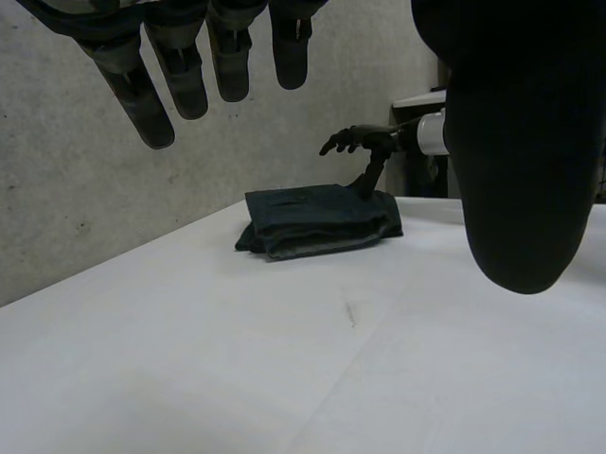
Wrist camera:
Measured from the camera, is the spot at (255, 204) farther than the spot at (345, 375)? Answer in JSON. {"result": true}
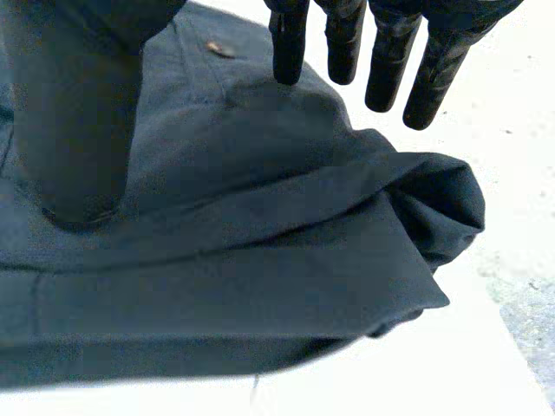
Measured from the camera, is the spot at (354, 359) farther than the spot at (405, 89)? Answer in JSON. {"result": false}
